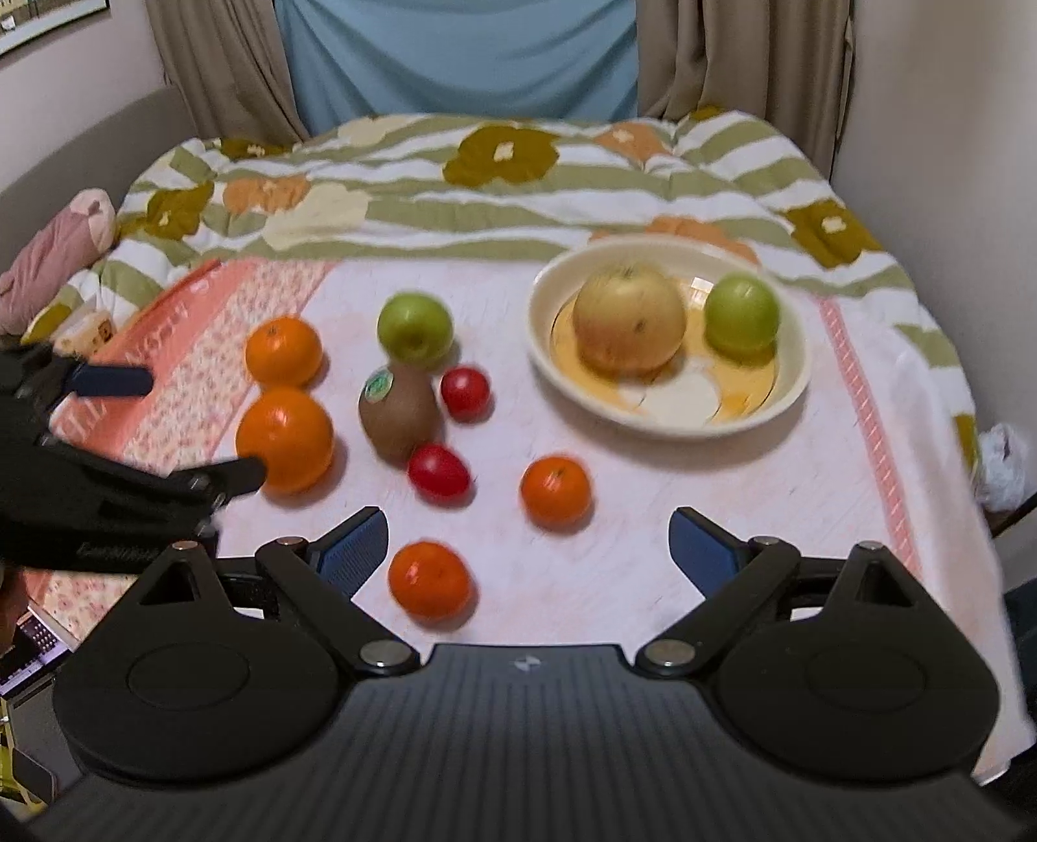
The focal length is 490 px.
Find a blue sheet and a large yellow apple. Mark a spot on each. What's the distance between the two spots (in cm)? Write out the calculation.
Blue sheet: pixel (453, 58), depth ≈ 123.6 cm
Large yellow apple: pixel (629, 318), depth ≈ 27.5 cm
Offset in the image plane ≈ 107.3 cm
Depth offset = 123.6 - 27.5 = 96.1 cm
Total distance = sqrt(offset in the image plane^2 + depth offset^2) = sqrt(107.3^2 + 96.1^2) = 144.0 cm
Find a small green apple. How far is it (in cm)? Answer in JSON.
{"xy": [743, 311], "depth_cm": 28.9}
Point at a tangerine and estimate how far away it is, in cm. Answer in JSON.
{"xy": [428, 578], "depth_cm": 20.6}
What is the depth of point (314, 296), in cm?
40.6
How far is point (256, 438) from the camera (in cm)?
24.2
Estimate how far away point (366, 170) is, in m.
0.996
